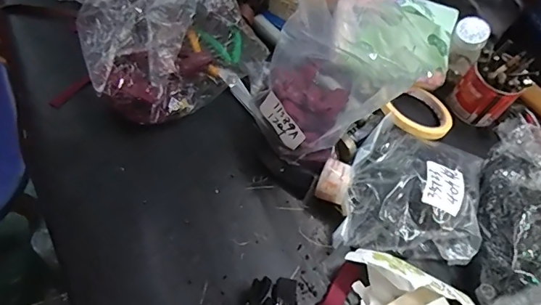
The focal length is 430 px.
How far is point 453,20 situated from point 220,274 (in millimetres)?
407

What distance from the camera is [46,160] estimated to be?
0.458 meters

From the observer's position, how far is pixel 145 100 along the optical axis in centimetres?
44.7

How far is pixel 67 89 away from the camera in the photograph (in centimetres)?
48.5

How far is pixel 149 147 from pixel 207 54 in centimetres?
12.1

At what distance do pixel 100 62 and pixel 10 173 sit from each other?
379mm

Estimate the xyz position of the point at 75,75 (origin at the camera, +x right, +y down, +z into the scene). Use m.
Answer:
(-0.221, -0.087, 0.487)

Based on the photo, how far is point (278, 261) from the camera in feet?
1.404

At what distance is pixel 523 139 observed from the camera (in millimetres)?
495

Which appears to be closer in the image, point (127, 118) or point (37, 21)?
point (127, 118)

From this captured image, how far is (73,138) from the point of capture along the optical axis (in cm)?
47.1

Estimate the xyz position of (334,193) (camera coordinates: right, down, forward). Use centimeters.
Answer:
(6.5, 4.1, 43.6)

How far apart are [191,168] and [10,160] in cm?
42.2

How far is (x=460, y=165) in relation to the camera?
479 millimetres

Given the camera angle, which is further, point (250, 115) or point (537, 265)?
point (250, 115)

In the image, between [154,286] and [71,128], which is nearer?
[154,286]

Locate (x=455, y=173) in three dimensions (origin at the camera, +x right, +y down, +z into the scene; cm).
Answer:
(19.5, 2.2, 45.5)

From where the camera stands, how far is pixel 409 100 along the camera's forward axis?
0.583 m

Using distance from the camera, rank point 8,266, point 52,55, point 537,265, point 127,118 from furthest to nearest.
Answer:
point 8,266
point 52,55
point 127,118
point 537,265

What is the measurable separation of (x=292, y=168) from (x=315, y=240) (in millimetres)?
85

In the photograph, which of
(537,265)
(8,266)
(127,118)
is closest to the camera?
(537,265)

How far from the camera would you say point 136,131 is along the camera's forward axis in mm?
467

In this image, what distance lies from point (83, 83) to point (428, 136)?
1.310ft
